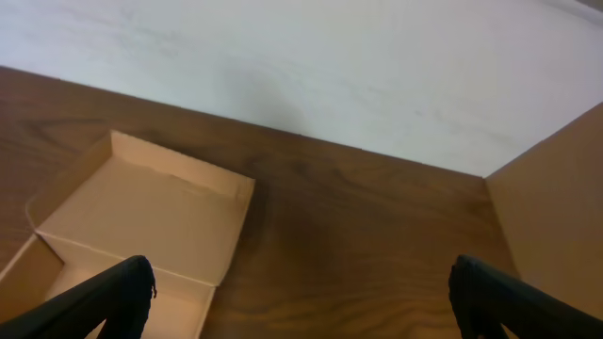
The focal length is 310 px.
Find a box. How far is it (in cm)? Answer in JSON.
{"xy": [141, 201], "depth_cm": 37.4}
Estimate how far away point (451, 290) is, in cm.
9.6
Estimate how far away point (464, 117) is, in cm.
56.5
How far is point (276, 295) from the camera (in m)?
0.441
